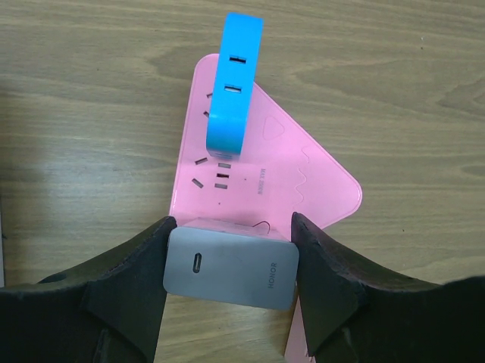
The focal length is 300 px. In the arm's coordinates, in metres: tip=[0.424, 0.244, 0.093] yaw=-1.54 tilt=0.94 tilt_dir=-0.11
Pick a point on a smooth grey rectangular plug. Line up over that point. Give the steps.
Smooth grey rectangular plug: at (231, 273)
Going straight down, the gripper lands at: (233, 222)
Error right in the image ≈ -0.005 m
Error up in the image ≈ -0.020 m
Image right, in the arm's axes = (cos(yaw), sin(yaw)) = (cos(-1.54), sin(-1.54)) = (0.031, -1.000)
Image up, in the arm's axes = (-sin(yaw), cos(yaw)) = (1.000, 0.031)
Move = error right * image right + error up * image up = -0.005 * (0.031, -1.000) + (-0.020) * (1.000, 0.031) = (-0.020, 0.004) m
Target = tip + move = (0.424, 0.244) + (-0.020, 0.004) = (0.404, 0.248) m
Length of the move = sqrt((-0.020)^2 + 0.004^2) = 0.02040 m
Lined up already (within 0.02 m)? 0.02040 >= 0.02, so no
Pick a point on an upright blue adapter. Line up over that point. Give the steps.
Upright blue adapter: at (236, 83)
Going straight down, the gripper lands at: (233, 222)
Error right in the image ≈ -0.001 m
Error up in the image ≈ 0.060 m
Image right, in the arm's axes = (cos(yaw), sin(yaw)) = (cos(-1.54), sin(-1.54)) = (0.031, -1.000)
Image up, in the arm's axes = (-sin(yaw), cos(yaw)) = (1.000, 0.031)
Move = error right * image right + error up * image up = -0.001 * (0.031, -1.000) + 0.060 * (1.000, 0.031) = (0.060, 0.003) m
Target = tip + move = (0.424, 0.244) + (0.060, 0.003) = (0.484, 0.247) m
Length of the move = sqrt(0.060^2 + 0.003^2) = 0.060 m
Lined up already (within 0.02 m)? 0.060 >= 0.02, so no
